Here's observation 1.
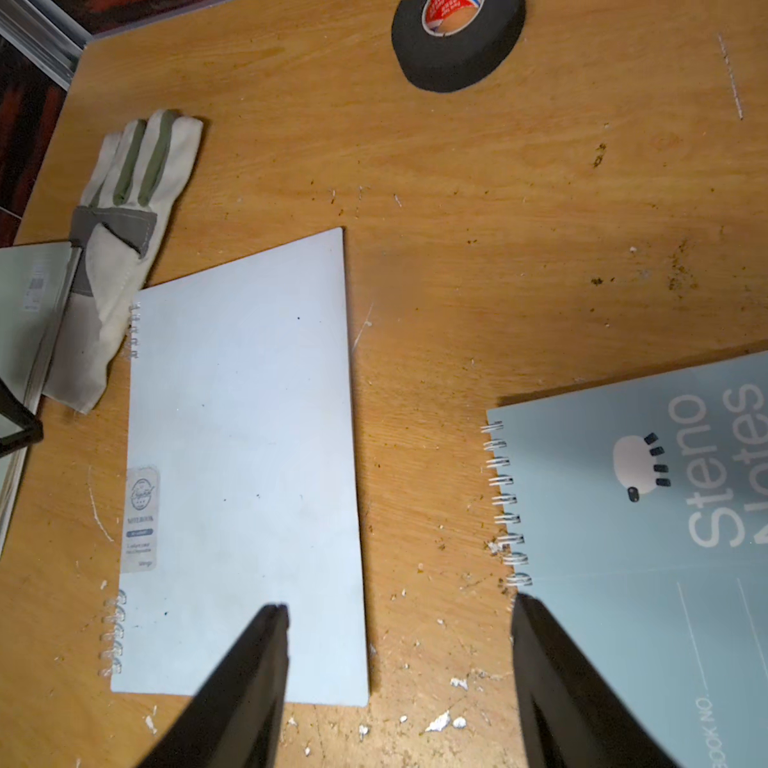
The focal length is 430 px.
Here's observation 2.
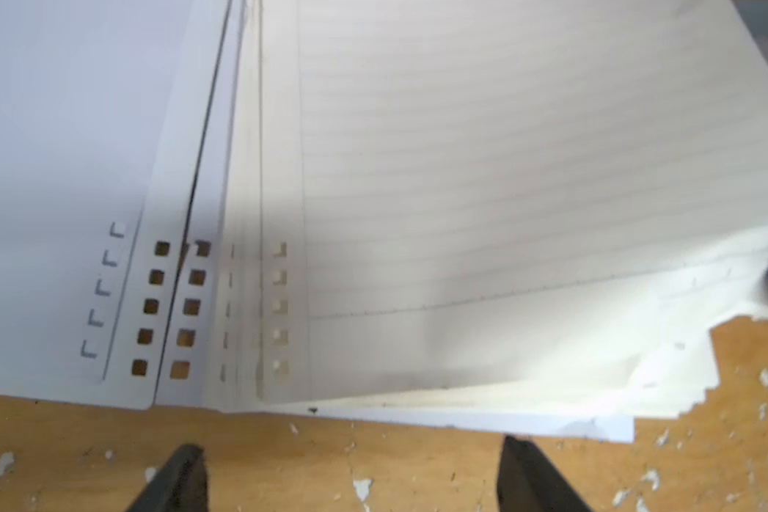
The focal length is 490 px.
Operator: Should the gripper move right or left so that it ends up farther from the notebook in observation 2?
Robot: Right.
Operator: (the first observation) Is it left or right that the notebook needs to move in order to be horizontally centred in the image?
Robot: Left.
